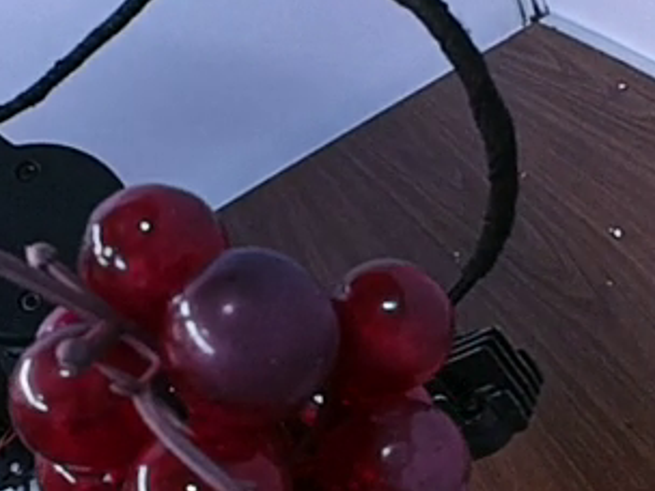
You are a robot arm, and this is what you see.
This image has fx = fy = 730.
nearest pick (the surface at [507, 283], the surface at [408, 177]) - The surface at [507, 283]
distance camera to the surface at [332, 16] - 839 mm
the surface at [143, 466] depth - 82 mm
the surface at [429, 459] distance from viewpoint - 86 mm
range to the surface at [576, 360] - 507 mm
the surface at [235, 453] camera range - 83 mm
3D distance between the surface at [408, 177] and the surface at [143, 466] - 680 mm
